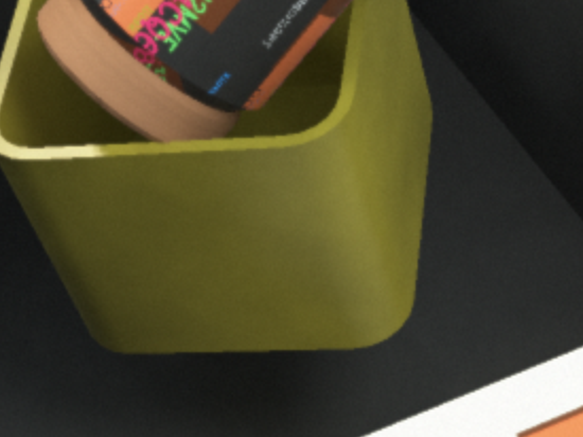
The distance between the lens and the spot at pixel (7, 49) is 19.4 inches.
In the real scene, the spot at pixel (96, 380) and the spot at pixel (518, 77) are separated by 7.7 inches, point to point.
Along the optical axis, the spot at pixel (96, 380) lies beyond the spot at pixel (90, 300) by 4.2 inches.
Between the spot at pixel (492, 149) and the spot at pixel (579, 181), the distance is 1.8 inches.
The z-distance from the camera to the spot at pixel (518, 77) is 26.7 inches.
Measured from the camera, the spot at pixel (579, 181) is 26.0 inches away.
The segment joining the spot at pixel (90, 300) and the spot at pixel (73, 342) has a length of 4.7 inches.
From the viewpoint of this photo, the spot at pixel (492, 149) is 27.4 inches away.
